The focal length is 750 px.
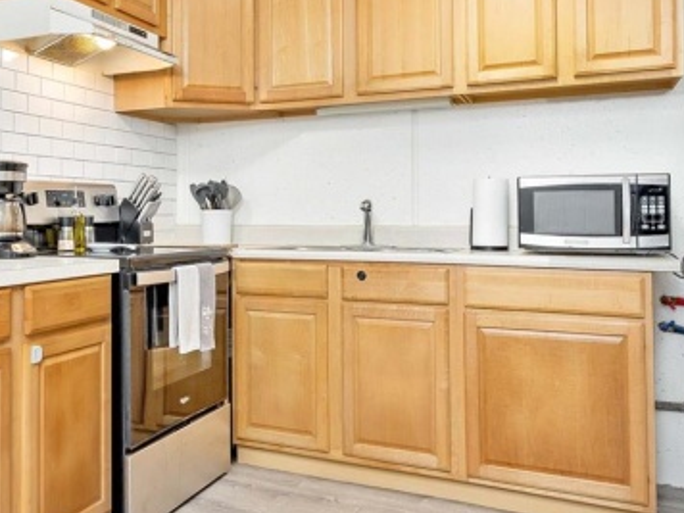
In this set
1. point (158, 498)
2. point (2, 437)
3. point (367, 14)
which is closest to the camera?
point (2, 437)

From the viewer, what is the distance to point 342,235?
145 inches

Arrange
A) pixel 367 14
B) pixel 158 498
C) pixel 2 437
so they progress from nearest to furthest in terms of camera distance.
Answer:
1. pixel 2 437
2. pixel 158 498
3. pixel 367 14

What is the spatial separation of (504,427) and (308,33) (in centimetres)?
181

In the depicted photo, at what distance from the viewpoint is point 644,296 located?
2795 mm

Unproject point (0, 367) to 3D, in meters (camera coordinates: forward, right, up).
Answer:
(1.83, -0.89, -0.29)

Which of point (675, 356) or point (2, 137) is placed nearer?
point (2, 137)

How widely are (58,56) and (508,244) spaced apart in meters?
2.04

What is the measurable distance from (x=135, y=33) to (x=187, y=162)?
112 cm

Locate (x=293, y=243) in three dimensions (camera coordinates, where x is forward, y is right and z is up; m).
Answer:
(3.75, -0.26, 0.07)

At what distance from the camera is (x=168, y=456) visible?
2.63 meters

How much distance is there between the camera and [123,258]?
2.40 meters

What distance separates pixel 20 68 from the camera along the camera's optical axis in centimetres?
267

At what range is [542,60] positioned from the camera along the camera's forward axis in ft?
10.1

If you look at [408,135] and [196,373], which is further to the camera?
[408,135]

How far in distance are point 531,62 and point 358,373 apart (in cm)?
139

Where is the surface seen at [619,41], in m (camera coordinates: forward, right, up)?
(3.00, 0.98, 0.80)

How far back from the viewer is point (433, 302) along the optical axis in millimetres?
2980

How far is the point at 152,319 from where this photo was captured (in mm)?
2529

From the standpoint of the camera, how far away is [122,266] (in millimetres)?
2375

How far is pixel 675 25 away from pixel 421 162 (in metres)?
1.10

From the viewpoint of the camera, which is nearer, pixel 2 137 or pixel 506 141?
pixel 2 137

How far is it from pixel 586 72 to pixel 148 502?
224 centimetres
